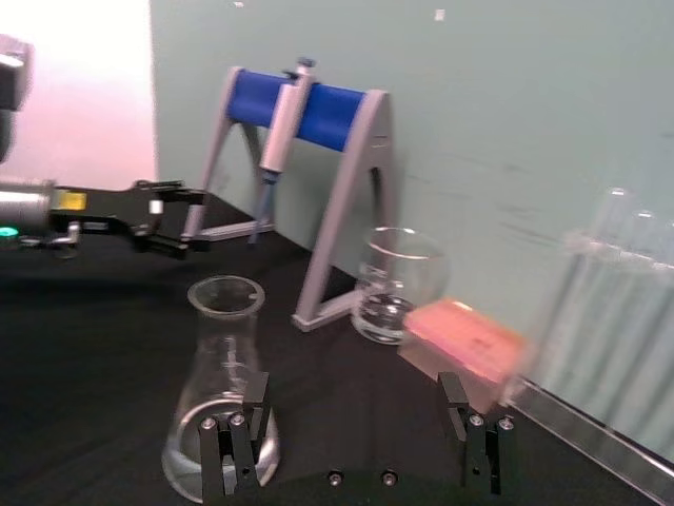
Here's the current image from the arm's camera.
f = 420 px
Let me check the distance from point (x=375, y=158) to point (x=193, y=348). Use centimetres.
Looks like 28.1 centimetres.
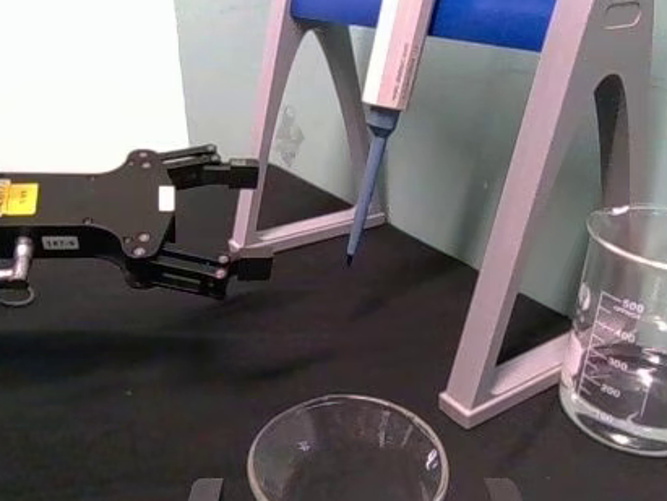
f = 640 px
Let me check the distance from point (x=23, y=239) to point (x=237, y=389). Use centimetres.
Looks like 15.5 centimetres.
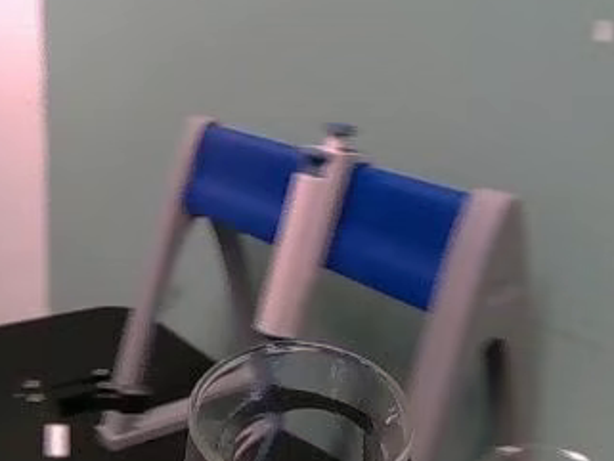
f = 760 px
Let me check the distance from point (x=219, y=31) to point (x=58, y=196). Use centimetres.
Looks like 46.9 centimetres.
